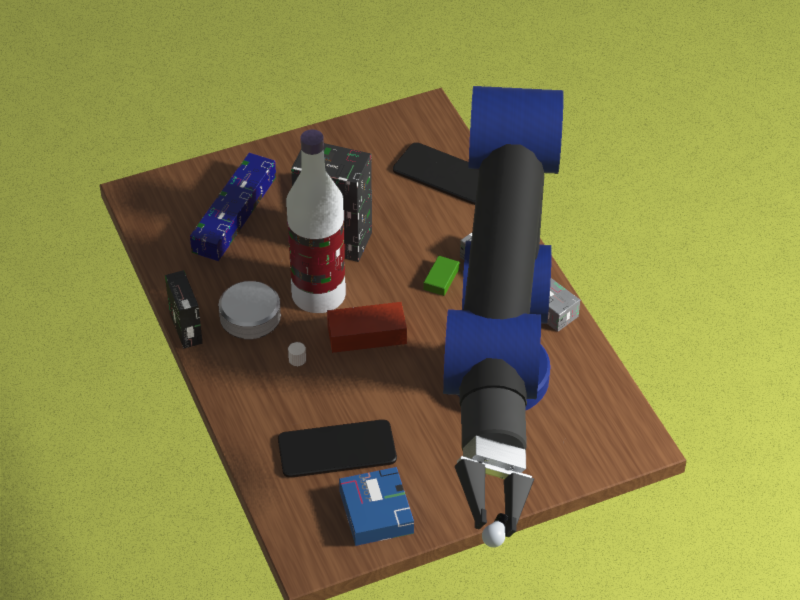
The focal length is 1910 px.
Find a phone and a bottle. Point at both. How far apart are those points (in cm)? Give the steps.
Phone: pixel (336, 448), depth ≈ 250.7 cm
Bottle: pixel (316, 232), depth ≈ 255.6 cm
Gap in the image plane ≈ 28.7 cm
Depth gap = 255.6 − 250.7 = 4.9 cm
Total distance = √(gap in the image plane² + depth gap²) = √(28.7² + 4.9²) = 29.1 cm
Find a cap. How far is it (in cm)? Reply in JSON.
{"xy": [297, 354], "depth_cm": 259.5}
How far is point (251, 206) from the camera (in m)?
2.798
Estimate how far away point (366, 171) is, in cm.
266.1
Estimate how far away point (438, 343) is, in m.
2.640
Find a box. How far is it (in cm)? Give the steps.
Location: (183, 309)
Edge pixels: (174, 273), (193, 345)
Span in pixels = √((193 − 174)² + (345 − 273)²) = 74 px
Real span ≈ 10.2 cm
Distance = focal length × real span ÷ span in pixels = 1910 × 10.2 ÷ 74 = 263.3 cm
